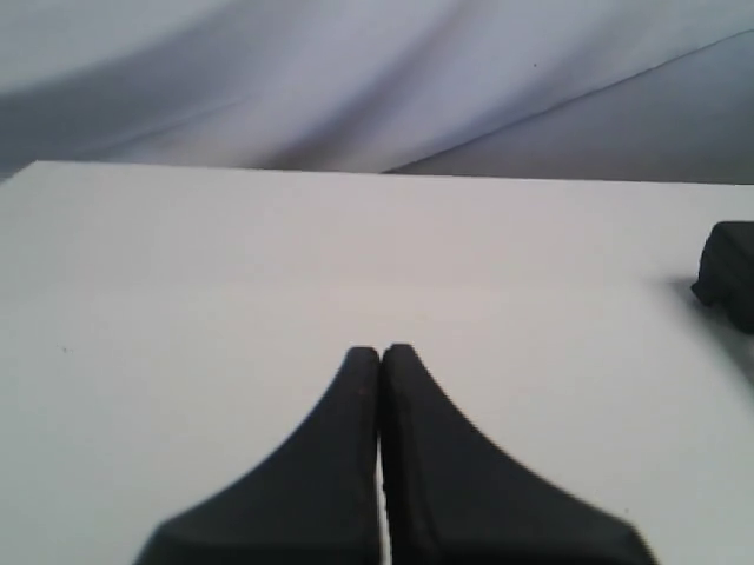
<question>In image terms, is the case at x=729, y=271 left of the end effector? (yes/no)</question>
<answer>no</answer>
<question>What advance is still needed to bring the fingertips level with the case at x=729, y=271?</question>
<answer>around 30.2cm</answer>
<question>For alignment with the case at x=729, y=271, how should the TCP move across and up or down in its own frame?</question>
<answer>26.1cm to the right; 9.1cm down</answer>
